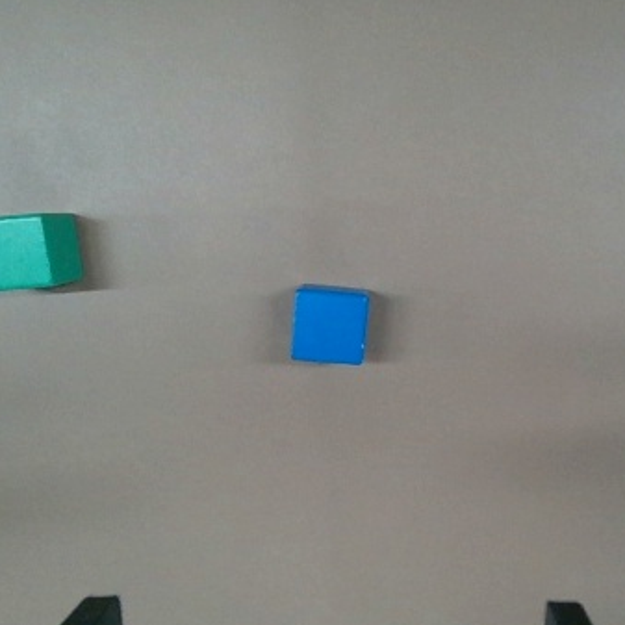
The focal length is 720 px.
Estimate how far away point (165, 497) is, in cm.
57.2
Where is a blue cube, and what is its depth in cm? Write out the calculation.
Pixel: (332, 321)
Endpoints: (327, 365), (334, 285)
Size in the image = sqrt((334 - 327)**2 + (365 - 285)**2) = 80 px
Real size ~ 5.5 cm
Distance = focal length * real size / size in the image = 720 * 5.5 / 80 = 49.5 cm
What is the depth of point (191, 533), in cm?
57.8
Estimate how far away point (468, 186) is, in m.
0.525
